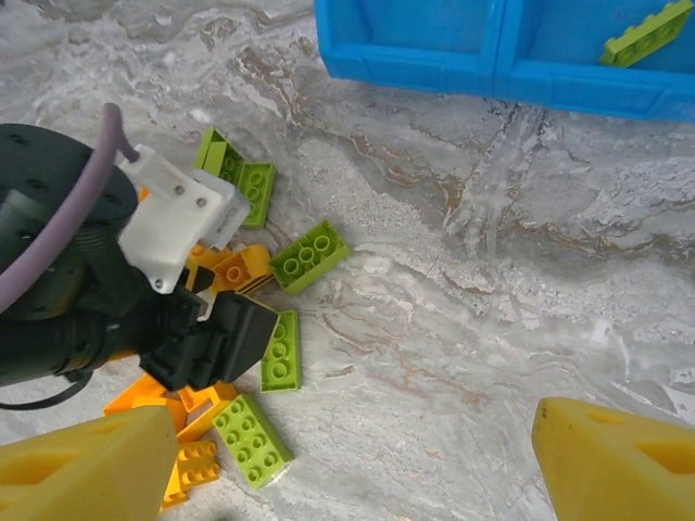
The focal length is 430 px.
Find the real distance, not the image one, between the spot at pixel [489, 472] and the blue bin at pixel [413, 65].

0.313 meters.

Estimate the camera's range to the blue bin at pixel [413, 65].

0.344 meters.

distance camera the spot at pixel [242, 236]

0.404 meters.

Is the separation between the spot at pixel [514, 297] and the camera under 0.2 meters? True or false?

False.

